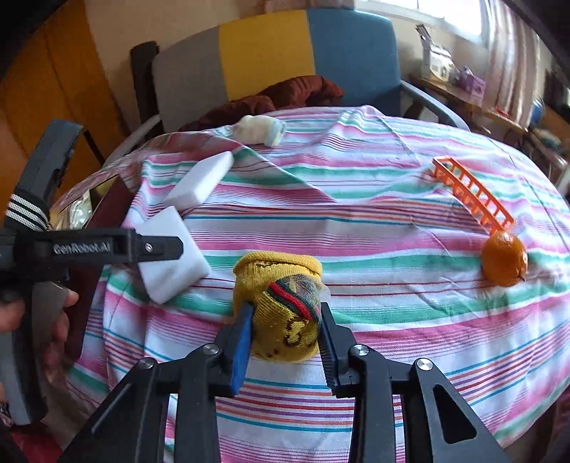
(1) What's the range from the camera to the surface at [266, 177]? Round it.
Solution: 24 cm, roughly.
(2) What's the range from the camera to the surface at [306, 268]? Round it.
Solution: 13 cm, roughly.
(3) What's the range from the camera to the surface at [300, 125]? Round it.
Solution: 35 cm, roughly.
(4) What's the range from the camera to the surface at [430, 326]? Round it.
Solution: 13 cm, roughly.
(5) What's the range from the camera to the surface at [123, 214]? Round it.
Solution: 27 cm, roughly.
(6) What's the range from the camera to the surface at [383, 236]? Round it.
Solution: 19 cm, roughly.
